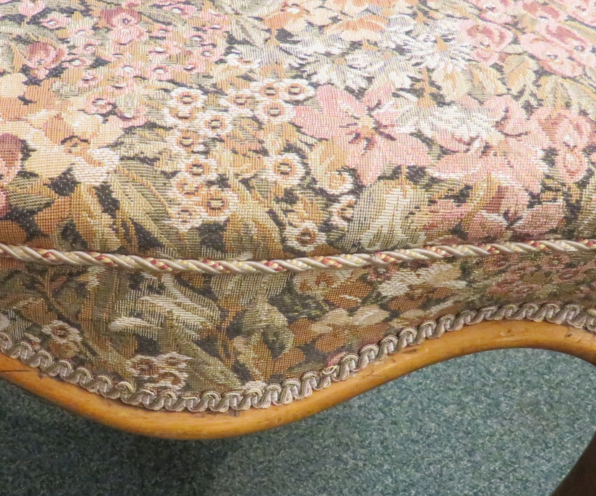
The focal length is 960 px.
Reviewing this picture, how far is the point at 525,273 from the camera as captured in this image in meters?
0.50

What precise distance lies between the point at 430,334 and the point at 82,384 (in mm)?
189

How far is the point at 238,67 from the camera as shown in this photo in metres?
0.49

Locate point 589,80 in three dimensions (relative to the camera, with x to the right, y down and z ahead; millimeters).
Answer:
(149, -86, 517)

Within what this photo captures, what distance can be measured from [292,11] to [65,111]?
0.49 feet

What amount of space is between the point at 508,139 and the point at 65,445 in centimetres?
52

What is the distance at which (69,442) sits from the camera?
0.83 m

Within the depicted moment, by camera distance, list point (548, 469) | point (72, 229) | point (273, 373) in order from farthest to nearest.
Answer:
point (548, 469) → point (273, 373) → point (72, 229)

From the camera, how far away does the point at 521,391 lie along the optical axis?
0.93 metres

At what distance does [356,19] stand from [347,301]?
157 mm

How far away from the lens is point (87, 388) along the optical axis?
508mm

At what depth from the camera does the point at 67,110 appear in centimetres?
45

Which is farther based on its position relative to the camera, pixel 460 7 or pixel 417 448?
pixel 417 448

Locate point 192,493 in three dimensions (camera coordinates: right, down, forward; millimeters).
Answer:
(-89, 209, 806)

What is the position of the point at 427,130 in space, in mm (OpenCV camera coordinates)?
(61, -56, 474)

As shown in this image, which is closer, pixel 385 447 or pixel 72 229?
pixel 72 229

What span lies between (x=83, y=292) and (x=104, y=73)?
0.11 m

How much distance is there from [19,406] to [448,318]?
0.49 meters

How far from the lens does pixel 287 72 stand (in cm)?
49

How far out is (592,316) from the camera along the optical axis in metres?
0.53

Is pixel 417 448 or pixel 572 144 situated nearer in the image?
pixel 572 144

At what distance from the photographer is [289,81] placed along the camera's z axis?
0.49 m

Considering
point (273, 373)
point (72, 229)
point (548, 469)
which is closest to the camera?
point (72, 229)
